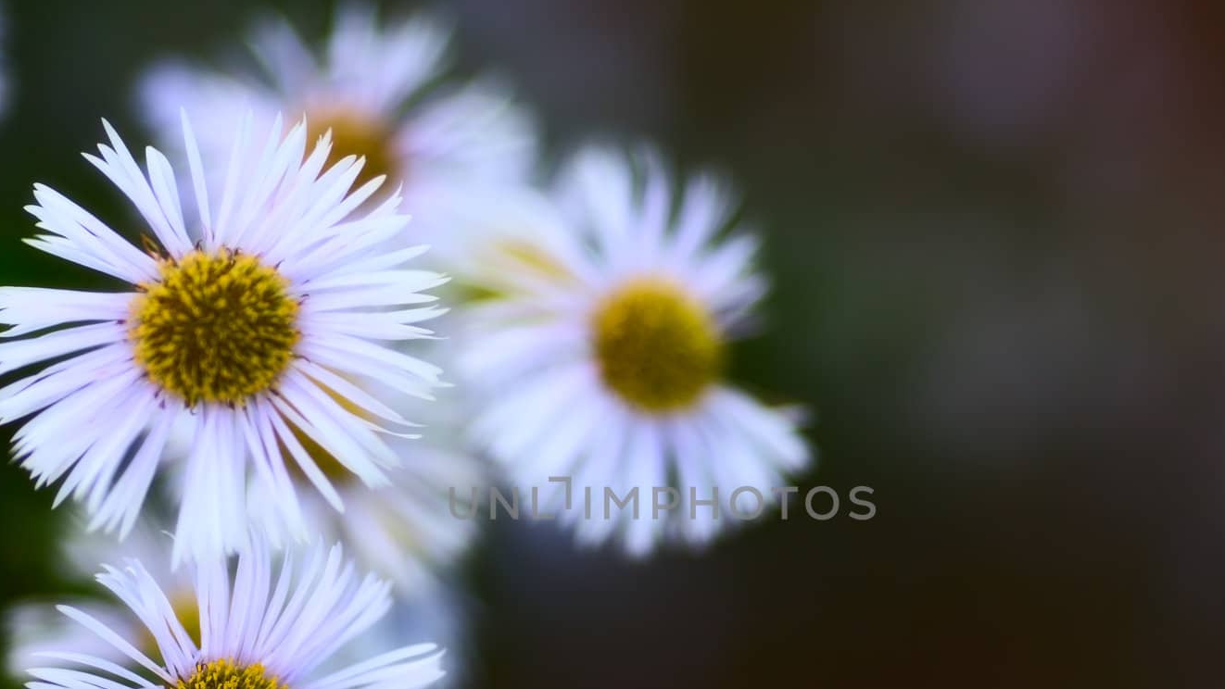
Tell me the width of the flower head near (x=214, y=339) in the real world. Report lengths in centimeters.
Around 2.1 cm.
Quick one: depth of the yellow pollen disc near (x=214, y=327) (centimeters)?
Around 6.3 cm.
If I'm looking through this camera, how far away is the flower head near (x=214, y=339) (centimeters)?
Around 6.3 cm.
